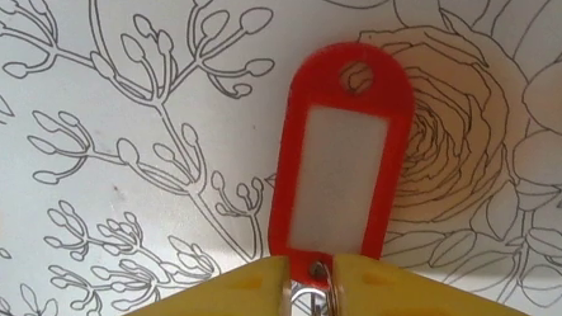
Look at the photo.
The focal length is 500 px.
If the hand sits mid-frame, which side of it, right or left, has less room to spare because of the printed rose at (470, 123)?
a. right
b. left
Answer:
a
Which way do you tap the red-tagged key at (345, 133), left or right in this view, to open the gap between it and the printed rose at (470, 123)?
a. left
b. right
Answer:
a
